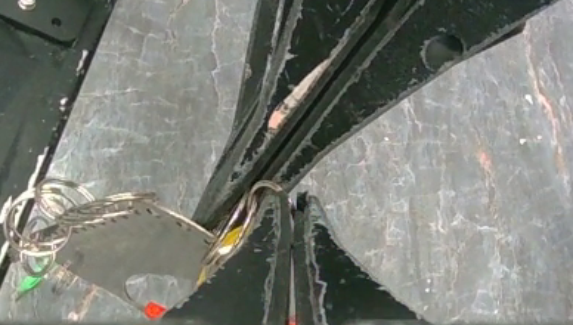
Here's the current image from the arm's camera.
Pick the nearer of the green key near [30, 284] and the point at [359, 65].
Options: the point at [359, 65] | the green key near [30, 284]

the point at [359, 65]

For my depth test, please say which of the point at [356, 0] and the point at [498, 293] is the farther object.
Options: the point at [356, 0] | the point at [498, 293]

the point at [498, 293]

From where this photo was taken, how far away is the point at [522, 138]?
Options: 44.9 inches | 23.0 inches

23.0 inches

Give the depth of the point at [167, 61] relative to the camera.
Options: 17.2 inches | 10.4 inches

17.2 inches

what's the gap in depth from the point at [175, 158] to the point at [545, 306]
Options: 4.9 inches | 2.1 inches | 3.3 inches

4.9 inches

